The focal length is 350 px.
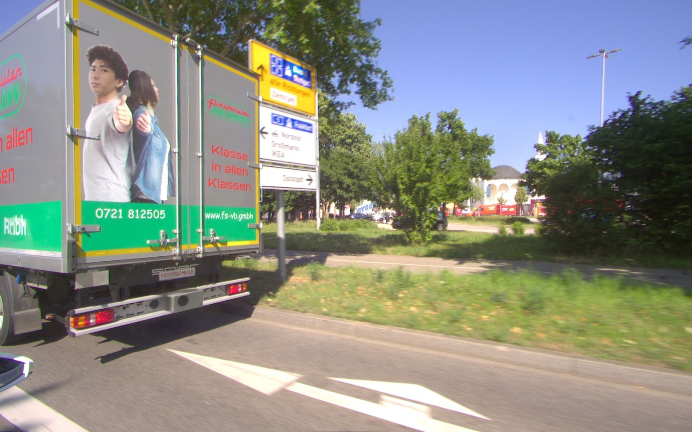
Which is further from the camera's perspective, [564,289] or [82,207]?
[564,289]

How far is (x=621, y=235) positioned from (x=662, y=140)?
273cm

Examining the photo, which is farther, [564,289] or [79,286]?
[564,289]

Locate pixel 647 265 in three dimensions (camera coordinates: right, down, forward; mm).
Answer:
(8108, 1114, 9541)

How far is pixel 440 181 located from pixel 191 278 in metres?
11.9

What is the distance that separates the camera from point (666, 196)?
9647 mm

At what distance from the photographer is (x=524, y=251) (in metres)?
13.0

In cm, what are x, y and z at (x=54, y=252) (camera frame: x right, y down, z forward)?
(-290, 29, 352)

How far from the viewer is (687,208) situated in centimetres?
928

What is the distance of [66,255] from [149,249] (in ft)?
2.24

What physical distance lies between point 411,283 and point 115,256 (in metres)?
5.16

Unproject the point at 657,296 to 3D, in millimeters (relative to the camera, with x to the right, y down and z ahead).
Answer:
(4900, 1125, 5571)

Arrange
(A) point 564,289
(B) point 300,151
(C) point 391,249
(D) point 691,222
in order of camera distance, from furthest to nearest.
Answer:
1. (C) point 391,249
2. (D) point 691,222
3. (B) point 300,151
4. (A) point 564,289

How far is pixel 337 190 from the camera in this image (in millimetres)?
40964

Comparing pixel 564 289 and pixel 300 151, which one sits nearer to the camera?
pixel 564 289

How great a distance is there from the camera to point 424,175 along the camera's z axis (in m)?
13.4

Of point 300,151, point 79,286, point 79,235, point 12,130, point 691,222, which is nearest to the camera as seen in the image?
point 79,235

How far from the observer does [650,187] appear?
985 cm

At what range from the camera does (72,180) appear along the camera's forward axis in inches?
128

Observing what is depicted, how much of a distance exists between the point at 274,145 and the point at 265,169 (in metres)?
2.90

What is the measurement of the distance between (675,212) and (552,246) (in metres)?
3.79

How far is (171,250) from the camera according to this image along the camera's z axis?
3.95 meters

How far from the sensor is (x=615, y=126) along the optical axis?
36.5ft
